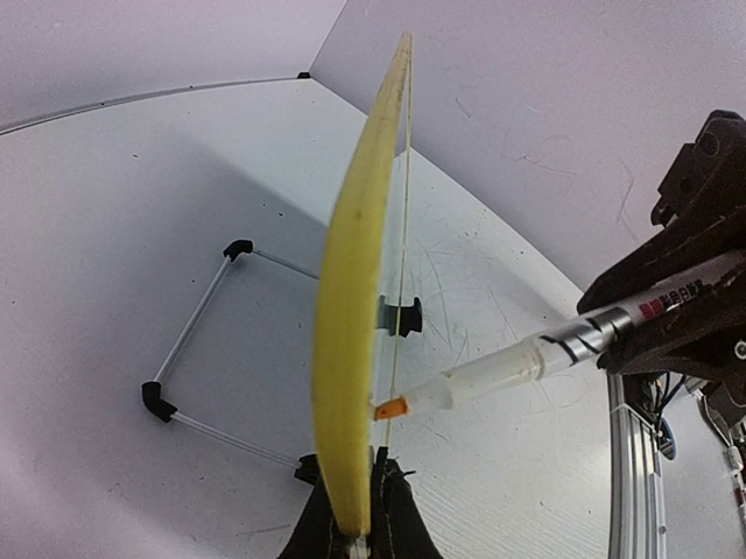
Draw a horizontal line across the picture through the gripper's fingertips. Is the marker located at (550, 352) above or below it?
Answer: above
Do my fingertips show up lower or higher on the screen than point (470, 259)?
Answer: lower
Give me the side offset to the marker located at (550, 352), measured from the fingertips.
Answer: 4.1cm to the right
